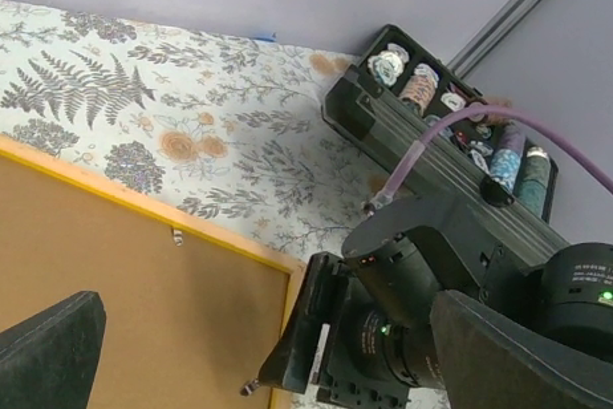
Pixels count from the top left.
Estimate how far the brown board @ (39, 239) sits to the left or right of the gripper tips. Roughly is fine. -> Left by 8 in.
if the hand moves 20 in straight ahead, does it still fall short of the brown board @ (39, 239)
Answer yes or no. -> No.
